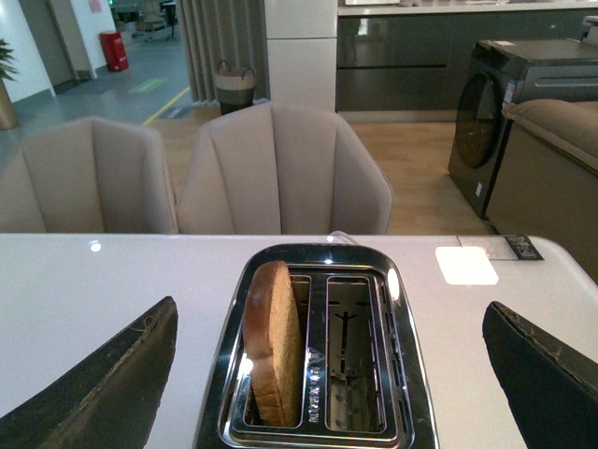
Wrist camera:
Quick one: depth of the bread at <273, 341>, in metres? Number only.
0.245

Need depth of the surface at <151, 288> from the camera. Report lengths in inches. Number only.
24.2

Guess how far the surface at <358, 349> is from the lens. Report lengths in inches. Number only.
15.0

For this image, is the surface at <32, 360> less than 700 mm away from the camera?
Yep

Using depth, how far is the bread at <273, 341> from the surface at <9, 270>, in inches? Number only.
25.9

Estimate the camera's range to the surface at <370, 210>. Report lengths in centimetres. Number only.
86.5

